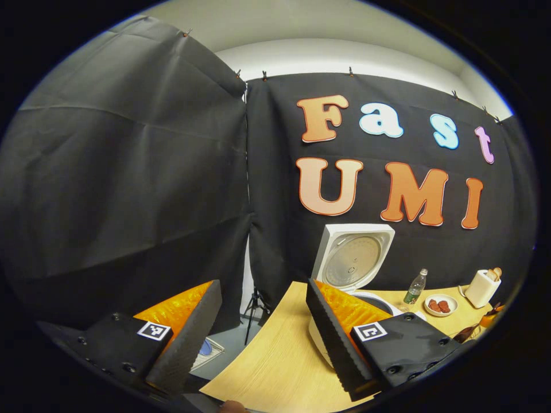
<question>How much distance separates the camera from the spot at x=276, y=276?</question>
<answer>103.3 cm</answer>
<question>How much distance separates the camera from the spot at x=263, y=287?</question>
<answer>104.2 cm</answer>
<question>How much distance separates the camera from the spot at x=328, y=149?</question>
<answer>83.0 cm</answer>
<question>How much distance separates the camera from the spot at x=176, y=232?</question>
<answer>50.0 cm</answer>
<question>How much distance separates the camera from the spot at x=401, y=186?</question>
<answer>70.5 cm</answer>
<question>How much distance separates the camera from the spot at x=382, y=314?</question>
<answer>7.9 cm</answer>
